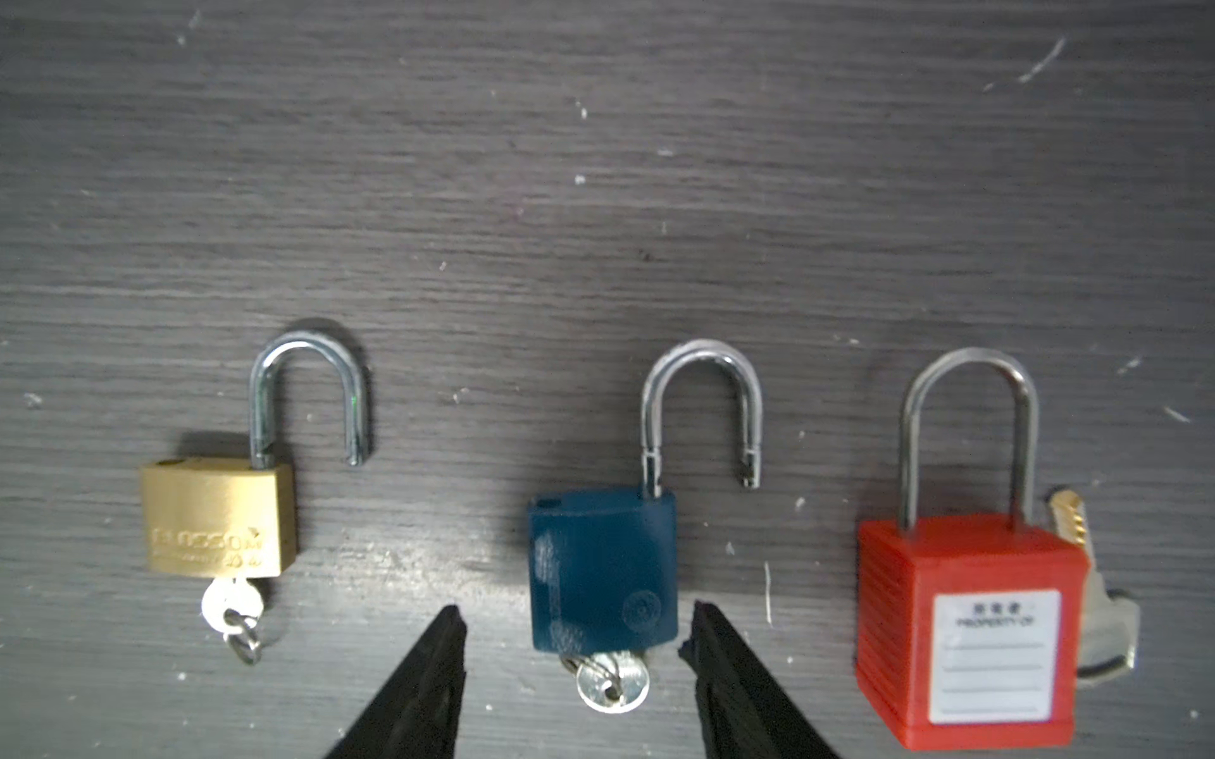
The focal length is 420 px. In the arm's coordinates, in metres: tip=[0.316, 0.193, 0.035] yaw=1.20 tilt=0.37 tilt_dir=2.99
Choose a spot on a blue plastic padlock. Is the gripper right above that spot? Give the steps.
Blue plastic padlock: pixel (605, 591)
Spot straight below the gripper: (579, 604)
Offset right in the picture ≈ 0.007 m
Offset up in the picture ≈ 0.003 m
Picture right, in the arm's axes = (cos(yaw), sin(yaw)) = (cos(1.20), sin(1.20)) = (0.362, 0.932)
Picture up, in the arm's axes = (-sin(yaw), cos(yaw)) = (-0.932, 0.362)
Move = offset right × picture right + offset up × picture up = 0.007 × (0.362, 0.932) + 0.003 × (-0.932, 0.362) = (0.000, 0.008) m
New position = tip + move = (0.316, 0.193) + (0.000, 0.008) = (0.316, 0.201) m
Length of the move = √(0.000² + 0.008²) = 0.008 m
Lined up (within 0.02 m)? 0.008 < 0.02, so yes
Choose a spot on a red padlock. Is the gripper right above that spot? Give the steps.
Red padlock: pixel (972, 586)
Spot straight below the gripper: (579, 604)
Offset right in the picture ≈ 0.088 m
Offset up in the picture ≈ 0.007 m
Picture right, in the arm's axes = (cos(yaw), sin(yaw)) = (cos(1.20), sin(1.20)) = (0.362, 0.932)
Picture up, in the arm's axes = (-sin(yaw), cos(yaw)) = (-0.932, 0.362)
Move = offset right × picture right + offset up × picture up = 0.088 × (0.362, 0.932) + 0.007 × (-0.932, 0.362) = (0.025, 0.085) m
New position = tip + move = (0.316, 0.193) + (0.025, 0.085) = (0.341, 0.278) m
Length of the move = √(0.025² + 0.085²) = 0.089 m
Lined up (within 0.02 m)? 0.089 ≥ 0.02, so no
